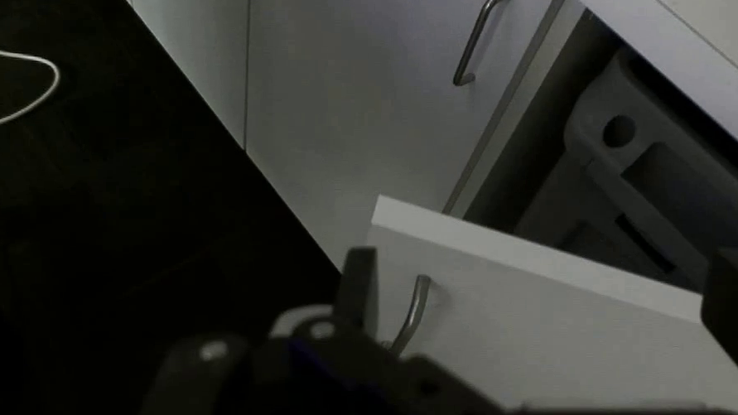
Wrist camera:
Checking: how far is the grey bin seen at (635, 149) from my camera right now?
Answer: The distance between the lens and the grey bin seen at (635, 149) is 0.481 meters.
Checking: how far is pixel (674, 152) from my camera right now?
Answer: The distance between the lens and pixel (674, 152) is 0.460 meters.
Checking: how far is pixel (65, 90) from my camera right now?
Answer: The distance between the lens and pixel (65, 90) is 1.324 meters.
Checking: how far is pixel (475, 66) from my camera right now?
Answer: The distance between the lens and pixel (475, 66) is 0.575 meters.
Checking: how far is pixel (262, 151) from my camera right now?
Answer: The distance between the lens and pixel (262, 151) is 1.084 meters.
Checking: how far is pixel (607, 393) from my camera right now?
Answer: The distance between the lens and pixel (607, 393) is 0.268 meters.
